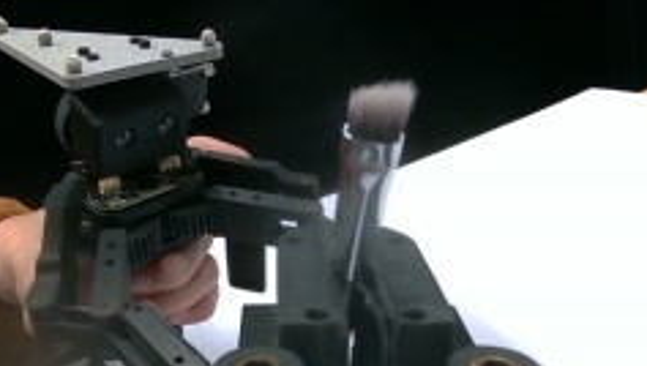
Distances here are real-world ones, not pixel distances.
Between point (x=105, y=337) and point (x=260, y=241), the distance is 7.7 centimetres.
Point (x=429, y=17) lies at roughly 121.8 centimetres from the camera.
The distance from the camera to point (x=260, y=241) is 23.9 centimetres.
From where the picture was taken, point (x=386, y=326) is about 8.0 centimetres away.
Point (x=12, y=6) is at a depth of 102.6 centimetres.
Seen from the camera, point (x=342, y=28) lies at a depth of 117.6 centimetres.
